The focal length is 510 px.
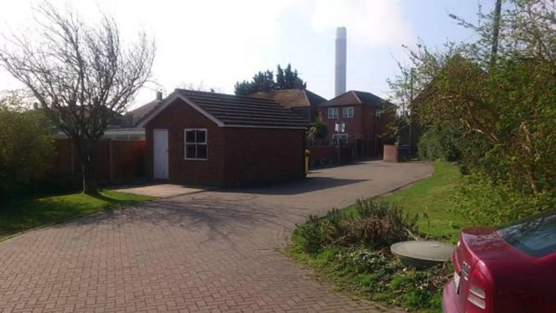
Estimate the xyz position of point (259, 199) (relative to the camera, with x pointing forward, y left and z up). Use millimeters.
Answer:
(15180, 546, -1287)

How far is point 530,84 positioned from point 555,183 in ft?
3.84

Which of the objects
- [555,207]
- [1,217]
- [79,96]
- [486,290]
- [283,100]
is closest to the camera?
[486,290]

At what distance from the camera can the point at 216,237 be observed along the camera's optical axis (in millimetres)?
9453

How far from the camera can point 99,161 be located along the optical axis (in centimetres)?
2011

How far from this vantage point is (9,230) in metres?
10.6

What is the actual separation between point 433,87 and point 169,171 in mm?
14422

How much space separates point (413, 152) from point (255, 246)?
122 ft

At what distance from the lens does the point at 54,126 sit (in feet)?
52.9

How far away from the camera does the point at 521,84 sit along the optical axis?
5953 mm

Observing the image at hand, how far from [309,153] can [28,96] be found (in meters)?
20.0

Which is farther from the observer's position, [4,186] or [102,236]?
[4,186]

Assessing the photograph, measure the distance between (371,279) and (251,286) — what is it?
1469mm

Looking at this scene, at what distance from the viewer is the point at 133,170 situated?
2184 centimetres

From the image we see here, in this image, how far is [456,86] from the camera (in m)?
6.93

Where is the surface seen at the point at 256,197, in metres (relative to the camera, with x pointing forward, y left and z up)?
(15.88, 0.67, -1.27)

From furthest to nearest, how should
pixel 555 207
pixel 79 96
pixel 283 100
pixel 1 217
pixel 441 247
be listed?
pixel 283 100 > pixel 79 96 > pixel 1 217 > pixel 441 247 > pixel 555 207

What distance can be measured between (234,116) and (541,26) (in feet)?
47.7

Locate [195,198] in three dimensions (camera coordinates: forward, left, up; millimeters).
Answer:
(15586, 2511, -1282)

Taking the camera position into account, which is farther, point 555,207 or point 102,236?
point 102,236

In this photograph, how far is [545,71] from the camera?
5.71m

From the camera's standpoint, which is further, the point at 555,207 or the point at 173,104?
the point at 173,104

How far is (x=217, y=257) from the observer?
25.7 ft
